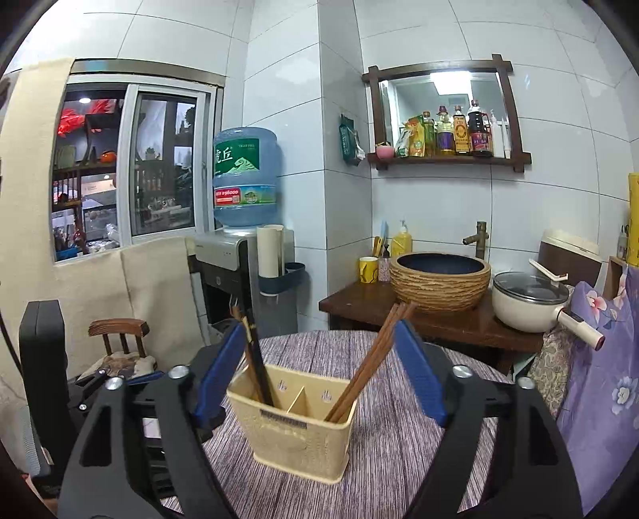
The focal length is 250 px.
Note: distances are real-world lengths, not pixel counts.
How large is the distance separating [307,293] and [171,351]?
670 millimetres

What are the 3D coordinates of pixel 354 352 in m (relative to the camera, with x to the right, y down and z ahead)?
(0.082, 0.229, 0.560)

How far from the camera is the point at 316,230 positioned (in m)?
0.931

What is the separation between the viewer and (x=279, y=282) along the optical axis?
0.825m

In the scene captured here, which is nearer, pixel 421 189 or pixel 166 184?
pixel 166 184

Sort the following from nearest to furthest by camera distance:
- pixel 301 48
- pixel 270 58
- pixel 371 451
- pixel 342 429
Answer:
pixel 342 429 < pixel 371 451 < pixel 301 48 < pixel 270 58

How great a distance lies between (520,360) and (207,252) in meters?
1.171

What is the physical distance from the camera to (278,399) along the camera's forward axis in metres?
0.287

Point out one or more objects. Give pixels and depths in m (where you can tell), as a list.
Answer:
- woven basin [439, 284]: 0.660 m
- water dispenser [244, 256]
- cream two-compartment utensil caddy [296, 435]: 0.210 m
- black chopstick [256, 359]: 0.282 m
- white pot [531, 300]

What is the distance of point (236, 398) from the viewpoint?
0.733ft

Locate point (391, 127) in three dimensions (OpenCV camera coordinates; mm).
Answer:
(348, -636, 1049)

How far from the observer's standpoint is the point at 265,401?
0.898 ft

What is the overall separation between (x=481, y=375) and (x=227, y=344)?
54.7cm

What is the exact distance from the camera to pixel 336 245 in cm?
96.7

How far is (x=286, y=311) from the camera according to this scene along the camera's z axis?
1.005 m

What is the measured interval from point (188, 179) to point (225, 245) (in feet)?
1.486

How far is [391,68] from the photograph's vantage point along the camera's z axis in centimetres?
91.4
